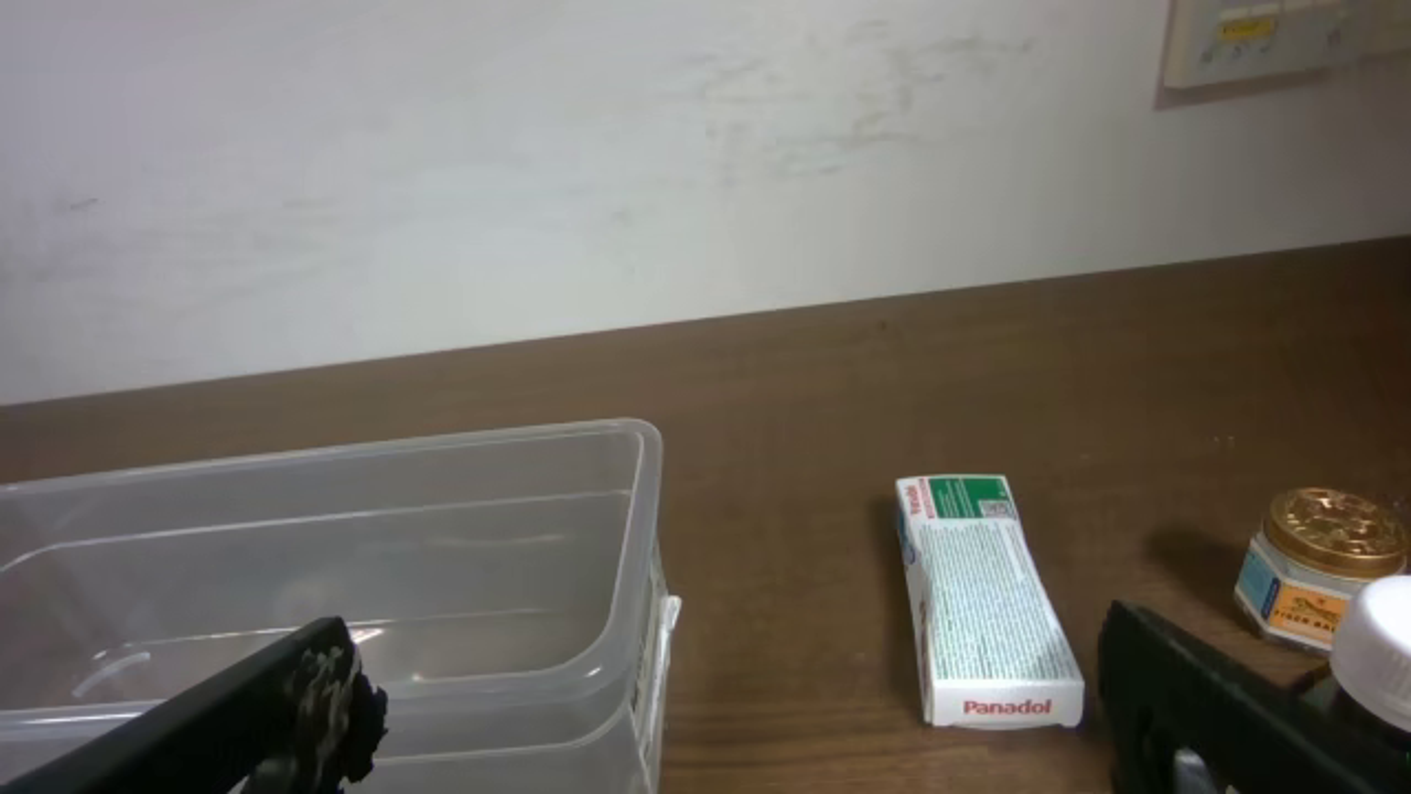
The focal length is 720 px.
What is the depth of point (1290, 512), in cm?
26.6
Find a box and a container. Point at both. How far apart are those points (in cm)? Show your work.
Box: pixel (1002, 680), depth ≈ 24.8 cm
Container: pixel (1330, 541), depth ≈ 25.1 cm
Offset in the image plane ≈ 12.7 cm
Depth offset = 25.1 − 24.8 = 0.3 cm
Total distance = √(offset in the image plane² + depth offset²) = √(12.7² + 0.3²) = 12.7 cm
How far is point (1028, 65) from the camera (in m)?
0.539
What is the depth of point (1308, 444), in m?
0.375
